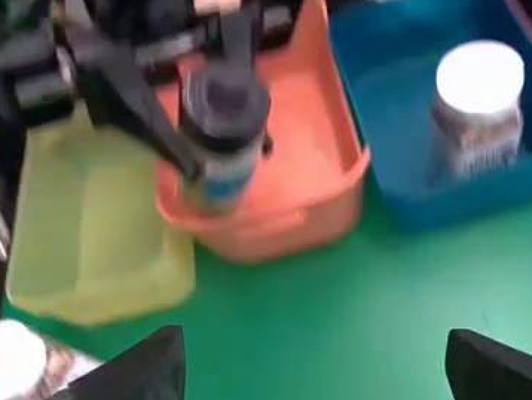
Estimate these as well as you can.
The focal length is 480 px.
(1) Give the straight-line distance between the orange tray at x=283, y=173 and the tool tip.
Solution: ~12.3 inches
